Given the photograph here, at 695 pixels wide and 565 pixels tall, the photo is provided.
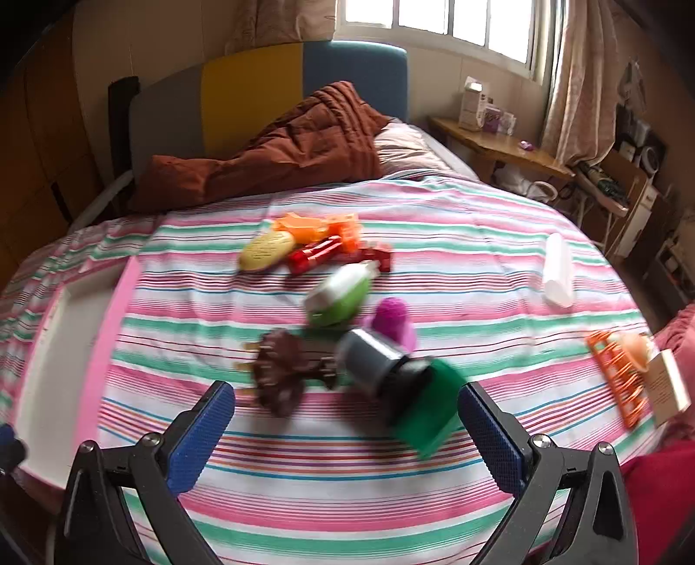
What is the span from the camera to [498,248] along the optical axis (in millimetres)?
341

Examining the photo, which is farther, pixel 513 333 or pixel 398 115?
pixel 398 115

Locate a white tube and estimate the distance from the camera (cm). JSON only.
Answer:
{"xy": [557, 270], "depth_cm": 28.0}

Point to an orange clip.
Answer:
(621, 373)

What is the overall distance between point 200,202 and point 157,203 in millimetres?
98

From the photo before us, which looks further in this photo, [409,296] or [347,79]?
[347,79]

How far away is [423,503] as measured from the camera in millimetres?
143

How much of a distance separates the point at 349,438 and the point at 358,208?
32.2cm

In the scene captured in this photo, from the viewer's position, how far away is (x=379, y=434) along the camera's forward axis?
181 mm

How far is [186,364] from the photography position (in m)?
0.212

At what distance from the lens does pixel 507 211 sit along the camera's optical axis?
42.1cm

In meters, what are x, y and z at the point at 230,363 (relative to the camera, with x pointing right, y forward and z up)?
(-0.101, 0.218, -0.052)

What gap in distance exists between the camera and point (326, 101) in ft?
1.554

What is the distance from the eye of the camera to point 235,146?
2.572 ft

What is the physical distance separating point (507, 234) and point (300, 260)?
33.0 cm

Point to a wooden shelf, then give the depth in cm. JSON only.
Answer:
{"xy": [499, 144], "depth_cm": 74.8}

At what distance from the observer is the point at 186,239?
1.114 ft

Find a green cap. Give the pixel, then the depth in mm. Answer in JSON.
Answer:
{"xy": [432, 411], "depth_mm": 157}

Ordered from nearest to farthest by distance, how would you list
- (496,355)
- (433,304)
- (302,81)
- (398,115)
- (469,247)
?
(496,355) < (433,304) < (469,247) < (302,81) < (398,115)

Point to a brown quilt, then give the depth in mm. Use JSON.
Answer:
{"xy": [282, 147], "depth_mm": 414}

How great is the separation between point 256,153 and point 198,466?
1.515 feet

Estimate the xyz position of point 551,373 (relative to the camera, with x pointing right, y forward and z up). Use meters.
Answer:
(0.211, 0.208, -0.070)

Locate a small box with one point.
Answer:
[669,386]
